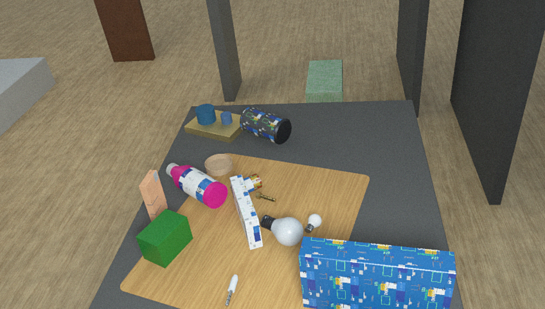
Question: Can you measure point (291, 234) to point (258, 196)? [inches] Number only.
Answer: 6.4

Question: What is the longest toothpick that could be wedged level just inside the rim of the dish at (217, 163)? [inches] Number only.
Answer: 2.5

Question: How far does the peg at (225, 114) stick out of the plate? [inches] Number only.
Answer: 0.9

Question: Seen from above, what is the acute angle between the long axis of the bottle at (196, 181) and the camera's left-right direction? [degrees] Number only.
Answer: 43

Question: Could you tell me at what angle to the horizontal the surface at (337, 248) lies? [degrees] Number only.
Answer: 0

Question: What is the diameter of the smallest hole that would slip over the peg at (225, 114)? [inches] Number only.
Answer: 1.1

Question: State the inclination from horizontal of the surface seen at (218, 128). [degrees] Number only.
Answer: 0

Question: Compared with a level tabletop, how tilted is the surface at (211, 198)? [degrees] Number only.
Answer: 89

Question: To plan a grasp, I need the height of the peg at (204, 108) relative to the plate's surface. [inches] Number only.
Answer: 1.4

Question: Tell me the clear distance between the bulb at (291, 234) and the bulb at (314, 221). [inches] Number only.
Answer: 0.3

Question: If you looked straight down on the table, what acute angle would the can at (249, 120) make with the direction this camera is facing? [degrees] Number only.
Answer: 45

